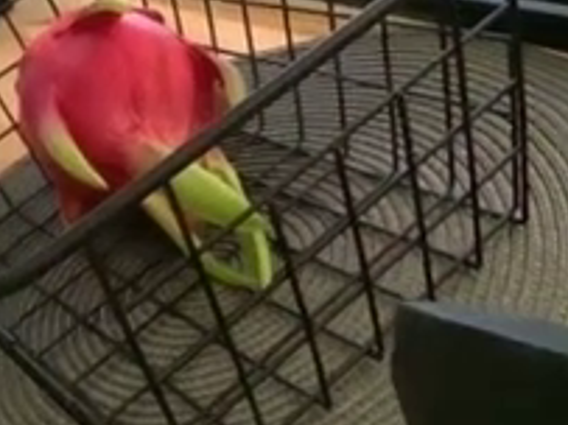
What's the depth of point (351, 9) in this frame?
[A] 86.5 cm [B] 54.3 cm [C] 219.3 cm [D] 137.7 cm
B

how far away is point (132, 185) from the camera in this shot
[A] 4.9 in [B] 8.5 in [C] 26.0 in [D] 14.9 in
B

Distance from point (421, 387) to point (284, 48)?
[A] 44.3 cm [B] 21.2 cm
A

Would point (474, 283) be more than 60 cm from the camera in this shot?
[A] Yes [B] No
B

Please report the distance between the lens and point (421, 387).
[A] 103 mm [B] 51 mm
A

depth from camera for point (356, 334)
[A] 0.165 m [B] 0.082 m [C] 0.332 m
C

